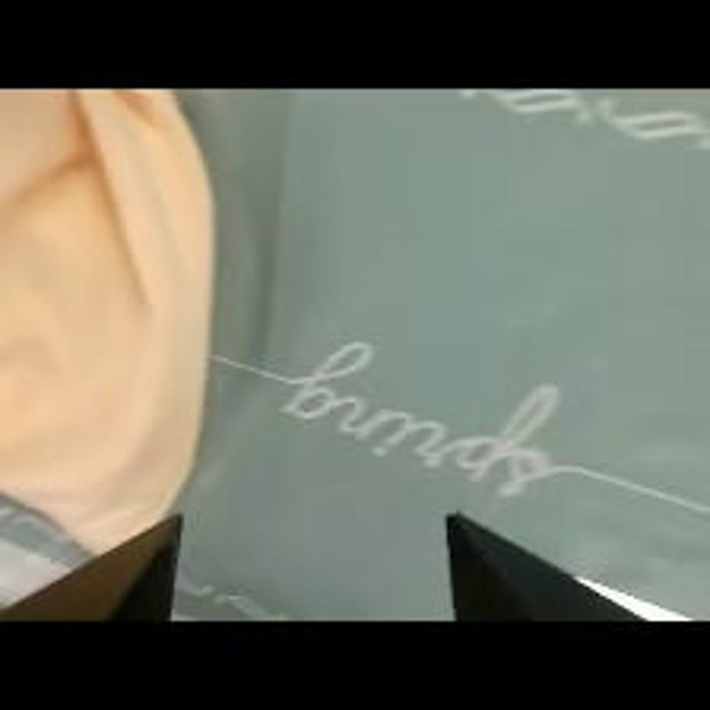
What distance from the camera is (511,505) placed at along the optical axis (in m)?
0.267

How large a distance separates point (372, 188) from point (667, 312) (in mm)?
104

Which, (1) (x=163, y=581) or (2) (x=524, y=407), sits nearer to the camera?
(1) (x=163, y=581)

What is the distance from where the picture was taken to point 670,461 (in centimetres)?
24.4

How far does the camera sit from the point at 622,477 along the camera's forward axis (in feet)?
0.822

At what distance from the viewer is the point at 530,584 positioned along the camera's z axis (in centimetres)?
14.8

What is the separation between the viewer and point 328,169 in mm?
252

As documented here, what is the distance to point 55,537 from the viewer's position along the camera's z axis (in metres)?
0.349

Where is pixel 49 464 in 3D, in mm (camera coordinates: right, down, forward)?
(-105, 28, 297)

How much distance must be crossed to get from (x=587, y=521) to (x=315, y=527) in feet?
0.345

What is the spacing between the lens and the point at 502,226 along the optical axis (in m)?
0.240

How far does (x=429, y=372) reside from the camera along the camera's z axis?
0.860 feet

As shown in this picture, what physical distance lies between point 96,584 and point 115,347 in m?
0.150

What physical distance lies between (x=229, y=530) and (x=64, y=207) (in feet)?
0.484

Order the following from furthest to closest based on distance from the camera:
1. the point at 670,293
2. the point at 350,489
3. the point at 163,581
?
the point at 350,489
the point at 670,293
the point at 163,581

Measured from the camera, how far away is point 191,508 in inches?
12.44

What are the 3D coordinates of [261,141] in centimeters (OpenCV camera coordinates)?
(-1.6, -9.0, 25.6)

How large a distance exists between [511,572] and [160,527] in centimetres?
8.5

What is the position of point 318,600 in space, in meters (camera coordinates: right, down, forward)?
(0.005, 0.088, 0.313)

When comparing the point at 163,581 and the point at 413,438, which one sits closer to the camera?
the point at 163,581

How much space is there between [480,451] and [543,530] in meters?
0.037

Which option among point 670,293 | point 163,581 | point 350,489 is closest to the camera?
point 163,581

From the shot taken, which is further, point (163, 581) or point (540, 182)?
point (540, 182)
